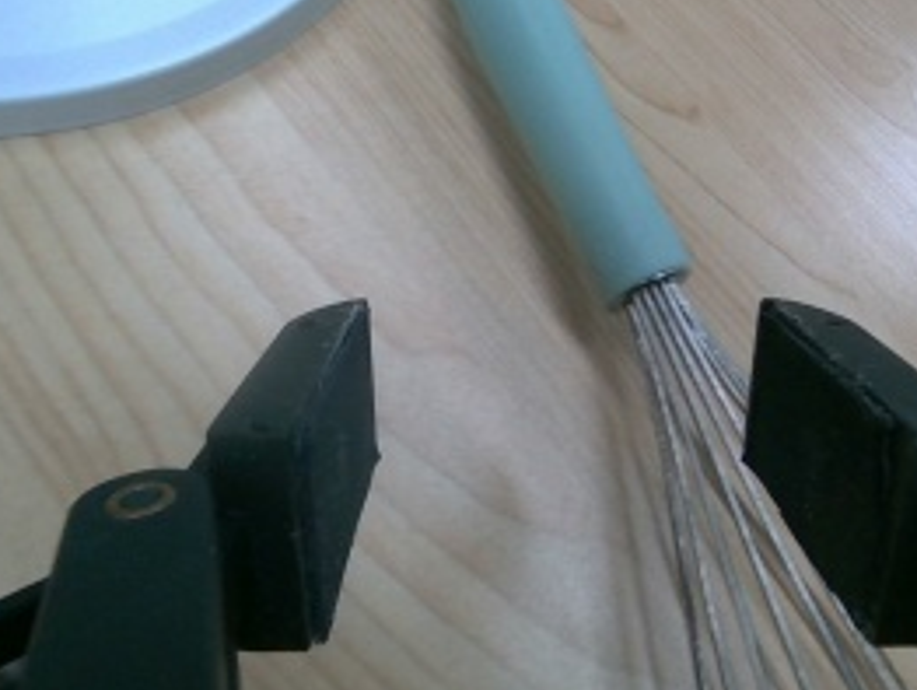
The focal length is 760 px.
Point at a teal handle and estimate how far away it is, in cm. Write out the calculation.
Location: (509, 1)
Edge pixels: (512, 118), (596, 76)
Size in the image = √((596 − 512)² + (118 − 76)²) = 94 px
Real size ≈ 2.2 cm
Distance from the camera = focal length × real size ÷ size in the image = 760 × 2.2 ÷ 94 = 17.8 cm
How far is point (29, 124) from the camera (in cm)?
16.2
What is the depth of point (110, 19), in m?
0.167
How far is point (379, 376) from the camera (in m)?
0.168
